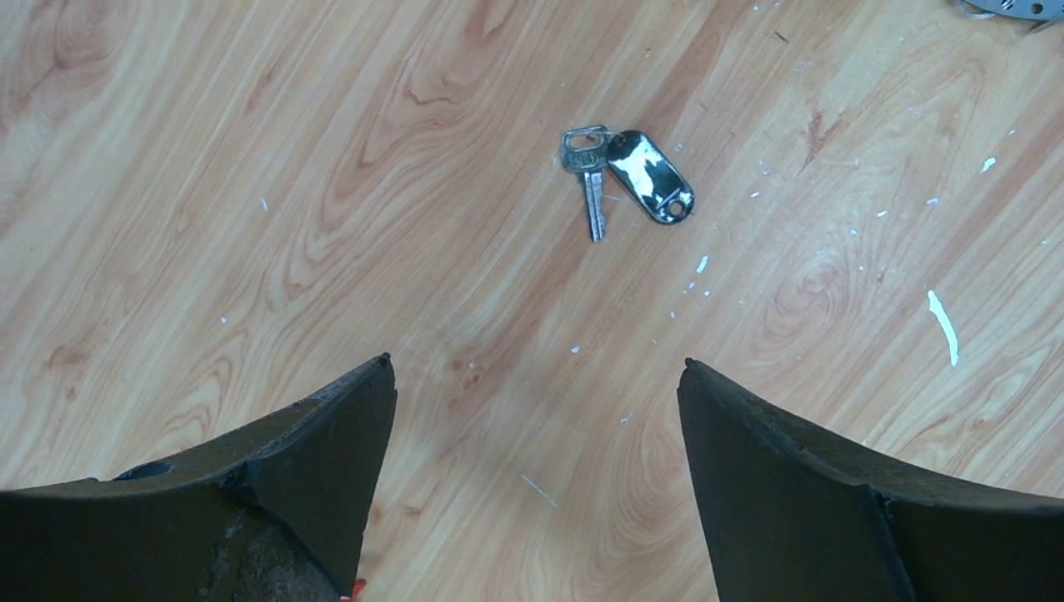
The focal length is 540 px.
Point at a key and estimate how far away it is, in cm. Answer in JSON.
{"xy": [648, 174], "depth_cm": 24.5}
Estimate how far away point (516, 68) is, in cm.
25.5
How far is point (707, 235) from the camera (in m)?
0.247
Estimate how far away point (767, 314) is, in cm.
24.4
